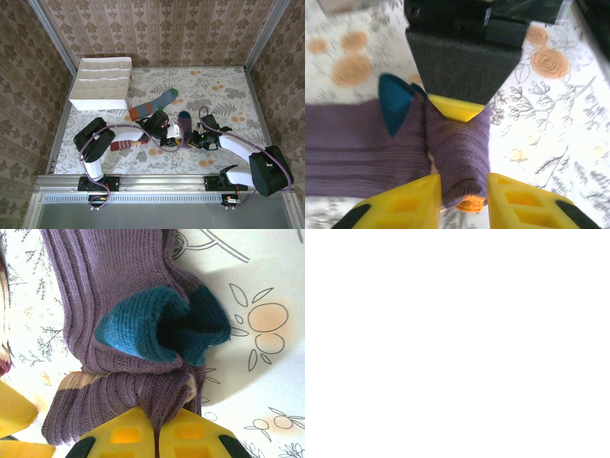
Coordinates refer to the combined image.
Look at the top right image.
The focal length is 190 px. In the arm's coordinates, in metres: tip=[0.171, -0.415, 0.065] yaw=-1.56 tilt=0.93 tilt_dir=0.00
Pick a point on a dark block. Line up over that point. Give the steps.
Dark block: pixel (462, 62)
Going straight down, the gripper lands at: (462, 184)
Error right in the image ≈ 0.001 m
Error up in the image ≈ 0.053 m
Image right, in the arm's axes = (cos(yaw), sin(yaw)) = (cos(-1.56), sin(-1.56)) = (0.011, -1.000)
Image up, in the arm's axes = (-sin(yaw), cos(yaw)) = (1.000, 0.011)
Move = error right × image right + error up × image up = 0.001 × (0.011, -1.000) + 0.053 × (1.000, 0.011) = (0.053, 0.000) m
Goal = tip + move = (0.171, -0.415) + (0.053, 0.000) = (0.224, -0.415) m
Length of the move = √(0.053² + 0.000²) = 0.053 m
Lined up already (within 0.02 m)? 0.053 ≥ 0.02, so no
